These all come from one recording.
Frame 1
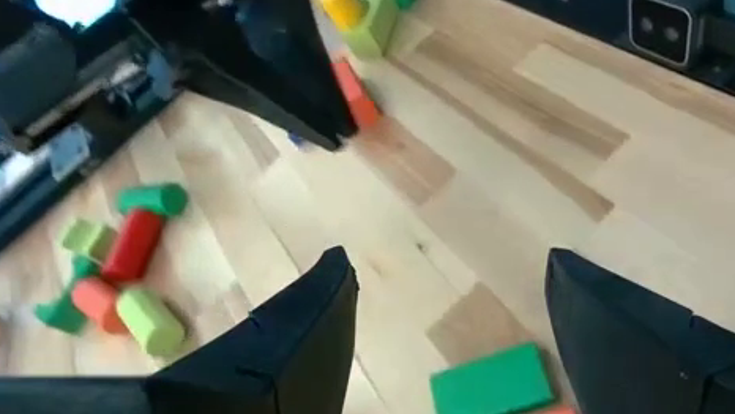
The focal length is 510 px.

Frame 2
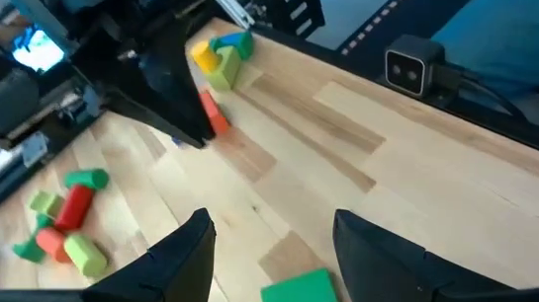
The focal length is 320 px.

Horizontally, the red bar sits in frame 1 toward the left.
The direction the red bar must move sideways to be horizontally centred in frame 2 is right.
